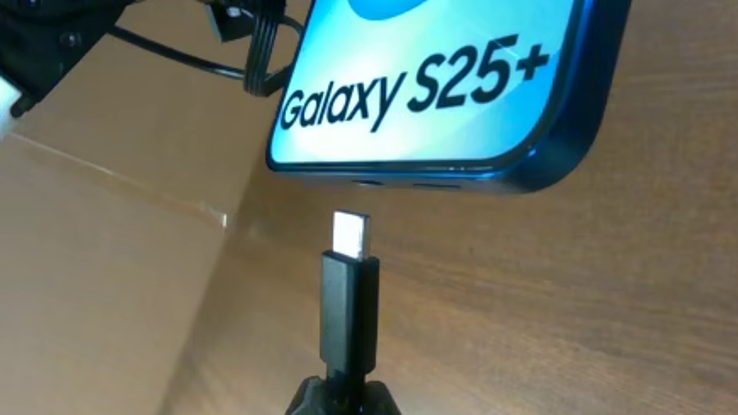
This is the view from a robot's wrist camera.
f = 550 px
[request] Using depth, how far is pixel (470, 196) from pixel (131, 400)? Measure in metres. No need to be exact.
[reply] About 0.64 metres
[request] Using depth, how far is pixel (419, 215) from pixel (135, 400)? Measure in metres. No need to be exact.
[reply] About 0.58 metres
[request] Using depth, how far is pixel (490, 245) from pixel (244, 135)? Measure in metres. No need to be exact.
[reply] About 0.54 metres
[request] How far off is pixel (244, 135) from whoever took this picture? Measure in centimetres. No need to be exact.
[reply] About 87 centimetres
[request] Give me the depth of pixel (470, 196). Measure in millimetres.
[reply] About 482 millimetres
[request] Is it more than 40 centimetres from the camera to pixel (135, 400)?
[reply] Yes
